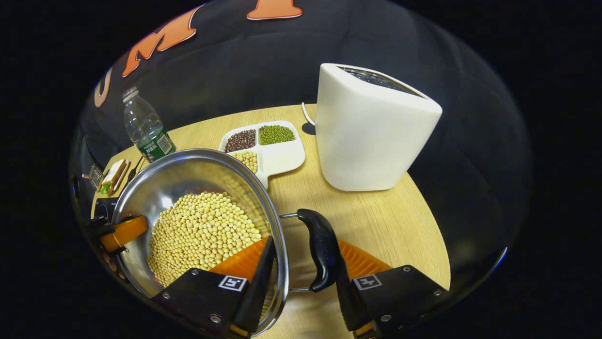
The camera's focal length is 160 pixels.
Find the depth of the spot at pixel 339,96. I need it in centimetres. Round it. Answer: 13 centimetres
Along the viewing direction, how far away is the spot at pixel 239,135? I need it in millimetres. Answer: 295 millimetres
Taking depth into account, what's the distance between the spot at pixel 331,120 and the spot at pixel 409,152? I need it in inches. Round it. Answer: 4 inches
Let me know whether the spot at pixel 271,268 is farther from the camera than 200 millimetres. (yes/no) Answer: No
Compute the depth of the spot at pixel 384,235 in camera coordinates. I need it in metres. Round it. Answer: 0.16 metres
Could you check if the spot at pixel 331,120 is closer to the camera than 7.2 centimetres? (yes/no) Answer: No
